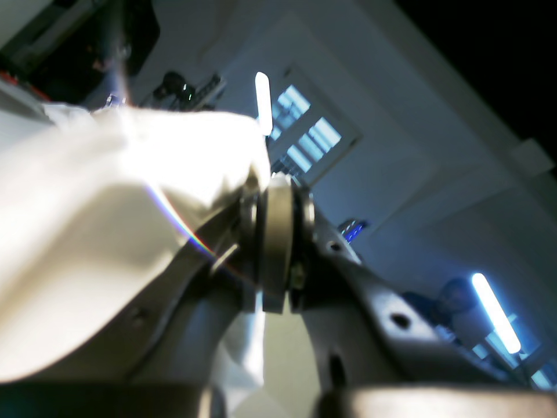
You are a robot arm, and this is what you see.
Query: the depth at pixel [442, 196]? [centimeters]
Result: 269.1 centimeters.
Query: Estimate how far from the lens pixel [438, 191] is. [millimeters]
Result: 2691 millimeters.
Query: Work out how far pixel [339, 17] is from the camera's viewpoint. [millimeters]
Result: 2658 millimeters.
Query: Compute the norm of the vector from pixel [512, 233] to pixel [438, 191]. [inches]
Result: 27.1 inches.
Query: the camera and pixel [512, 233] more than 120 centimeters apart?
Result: Yes.
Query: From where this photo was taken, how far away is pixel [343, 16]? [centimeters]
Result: 265.2 centimeters.
